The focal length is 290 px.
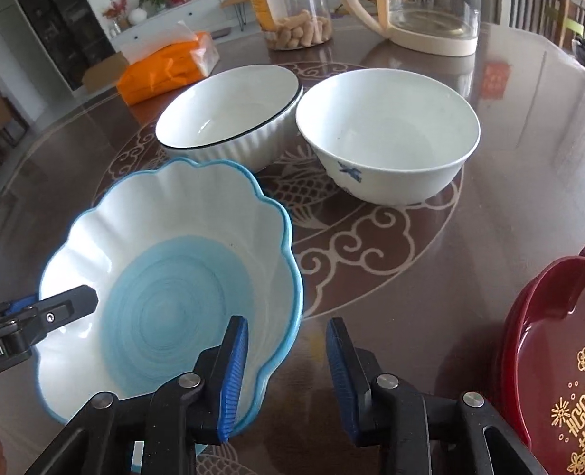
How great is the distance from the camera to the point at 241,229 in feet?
0.55

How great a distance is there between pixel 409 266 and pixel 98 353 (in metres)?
0.21

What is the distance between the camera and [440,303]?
14.6cm

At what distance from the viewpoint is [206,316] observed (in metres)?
0.16

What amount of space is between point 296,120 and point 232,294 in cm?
10.7

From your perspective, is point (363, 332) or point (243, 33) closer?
point (363, 332)

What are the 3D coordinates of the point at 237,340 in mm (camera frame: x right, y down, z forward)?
(-19, 35, 95)

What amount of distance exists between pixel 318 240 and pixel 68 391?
184mm

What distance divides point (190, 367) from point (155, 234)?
97mm

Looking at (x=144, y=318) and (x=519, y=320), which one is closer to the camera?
(x=519, y=320)

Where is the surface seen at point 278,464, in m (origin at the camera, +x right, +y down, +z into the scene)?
(-0.006, 0.114, 0.116)

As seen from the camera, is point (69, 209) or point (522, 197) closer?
point (522, 197)

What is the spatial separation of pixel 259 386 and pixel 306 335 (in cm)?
6.1

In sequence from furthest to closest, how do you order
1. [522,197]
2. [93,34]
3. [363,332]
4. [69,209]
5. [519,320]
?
1. [93,34]
2. [69,209]
3. [522,197]
4. [363,332]
5. [519,320]

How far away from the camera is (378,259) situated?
16.8cm

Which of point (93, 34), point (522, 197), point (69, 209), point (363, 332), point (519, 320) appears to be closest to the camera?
point (519, 320)

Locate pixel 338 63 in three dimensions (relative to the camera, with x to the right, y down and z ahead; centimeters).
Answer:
(5.8, -21.4, 31.3)

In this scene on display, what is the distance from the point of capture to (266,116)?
0.696ft

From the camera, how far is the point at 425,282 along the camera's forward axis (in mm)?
154

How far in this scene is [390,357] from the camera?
0.14 meters

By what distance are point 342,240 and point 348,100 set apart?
100mm

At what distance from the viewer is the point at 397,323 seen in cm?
14.5

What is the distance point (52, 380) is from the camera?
0.11 meters
